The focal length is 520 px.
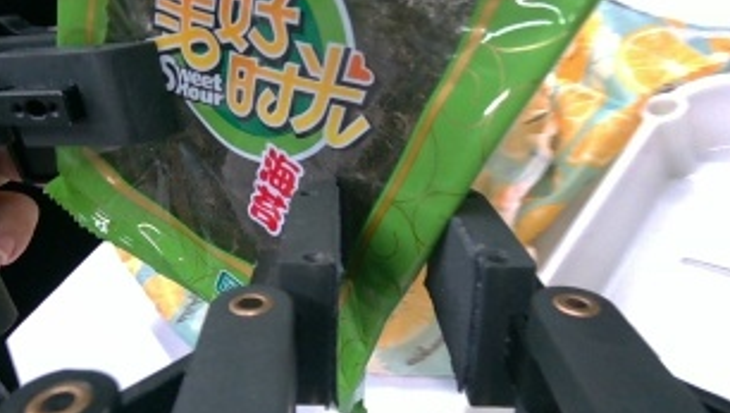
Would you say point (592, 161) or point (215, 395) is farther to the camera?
point (592, 161)

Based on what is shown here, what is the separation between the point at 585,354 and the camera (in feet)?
0.204

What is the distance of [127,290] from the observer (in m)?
0.400

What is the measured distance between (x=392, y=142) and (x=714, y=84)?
0.198m

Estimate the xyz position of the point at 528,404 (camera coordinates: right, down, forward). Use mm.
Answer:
(23, 28, 75)

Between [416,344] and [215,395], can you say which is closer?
[215,395]

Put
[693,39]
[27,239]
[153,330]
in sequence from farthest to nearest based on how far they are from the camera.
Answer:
[153,330]
[693,39]
[27,239]

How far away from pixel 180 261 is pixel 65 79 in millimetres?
56

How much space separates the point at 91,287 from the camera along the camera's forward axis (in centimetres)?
43.2

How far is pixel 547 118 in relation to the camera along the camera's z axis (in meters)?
0.258

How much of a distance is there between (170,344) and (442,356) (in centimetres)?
19.3

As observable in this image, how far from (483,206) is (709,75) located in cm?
21.6

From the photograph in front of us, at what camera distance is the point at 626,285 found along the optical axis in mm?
219

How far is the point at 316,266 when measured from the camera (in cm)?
7.1

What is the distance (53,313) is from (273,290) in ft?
1.474

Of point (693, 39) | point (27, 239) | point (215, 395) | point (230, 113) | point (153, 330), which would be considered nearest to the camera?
point (215, 395)

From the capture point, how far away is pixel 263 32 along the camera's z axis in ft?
0.355

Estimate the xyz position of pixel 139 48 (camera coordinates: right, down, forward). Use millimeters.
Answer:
(-51, -36, 113)

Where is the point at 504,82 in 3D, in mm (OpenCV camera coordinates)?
(21, -19, 79)

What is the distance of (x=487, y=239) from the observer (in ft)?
0.266

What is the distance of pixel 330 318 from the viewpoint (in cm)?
7.3

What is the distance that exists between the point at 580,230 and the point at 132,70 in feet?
0.547

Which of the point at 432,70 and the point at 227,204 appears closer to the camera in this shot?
the point at 432,70
